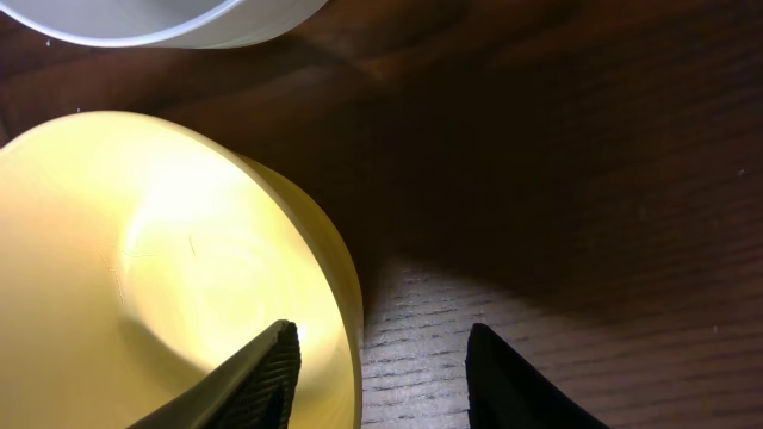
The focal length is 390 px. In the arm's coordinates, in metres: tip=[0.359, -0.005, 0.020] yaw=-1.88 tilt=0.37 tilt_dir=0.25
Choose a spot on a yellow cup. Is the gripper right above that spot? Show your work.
Yellow cup: pixel (171, 249)
Where the gripper would land: (397, 310)
Error right in the image ≈ -0.079 m
Error up in the image ≈ 0.018 m
Image right, in the arm's axes = (cos(yaw), sin(yaw)) = (cos(-1.88), sin(-1.88)) = (-0.304, -0.953)
Image up, in the arm's axes = (-sin(yaw), cos(yaw)) = (0.953, -0.304)
Move = error right * image right + error up * image up = -0.079 * (-0.304, -0.953) + 0.018 * (0.953, -0.304) = (0.041, 0.070) m
Target = tip + move = (0.359, -0.005) + (0.041, 0.070) = (0.400, 0.065) m
Distance to move = sqrt(0.041^2 + 0.070^2) = 0.081 m
Lined up (within 0.02 m)? 0.081 >= 0.02, so no
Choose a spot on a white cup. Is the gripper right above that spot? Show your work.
White cup: pixel (93, 23)
Where the gripper would land: (397, 310)
Error right in the image ≈ -0.074 m
Error up in the image ≈ 0.083 m
Image right, in the arm's axes = (cos(yaw), sin(yaw)) = (cos(-1.88), sin(-1.88)) = (-0.304, -0.953)
Image up, in the arm's axes = (-sin(yaw), cos(yaw)) = (0.953, -0.304)
Move = error right * image right + error up * image up = -0.074 * (-0.304, -0.953) + 0.083 * (0.953, -0.304) = (0.102, 0.045) m
Target = tip + move = (0.359, -0.005) + (0.102, 0.045) = (0.461, 0.040) m
Distance to move = sqrt(0.102^2 + 0.045^2) = 0.111 m
Lined up (within 0.02 m)? 0.111 >= 0.02, so no
